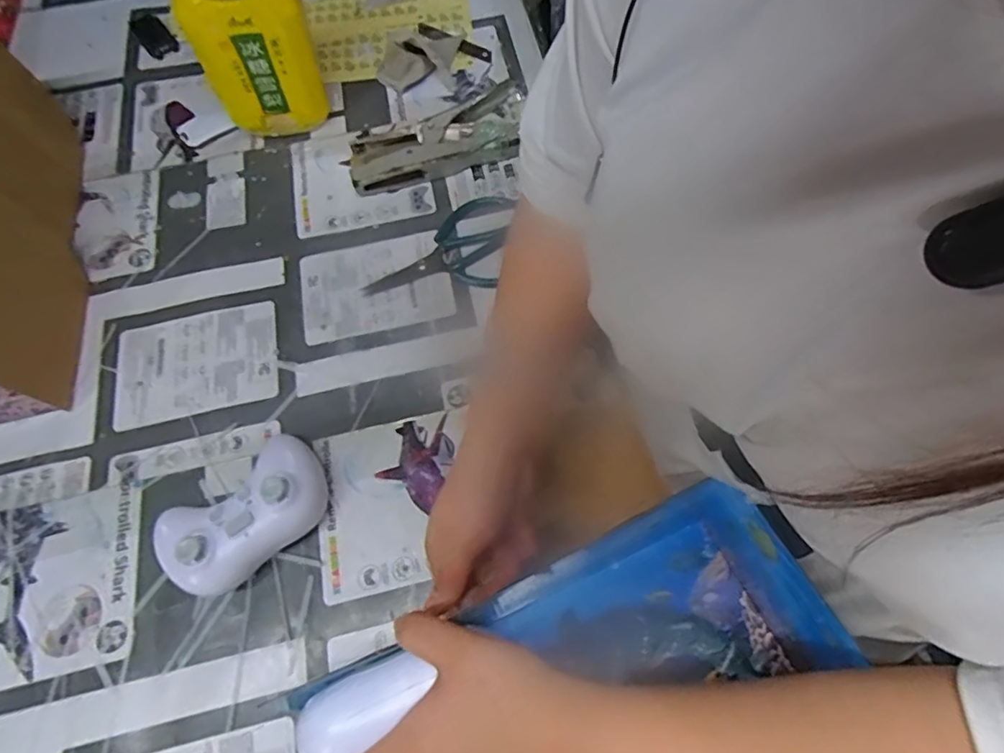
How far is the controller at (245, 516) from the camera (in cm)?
38.9
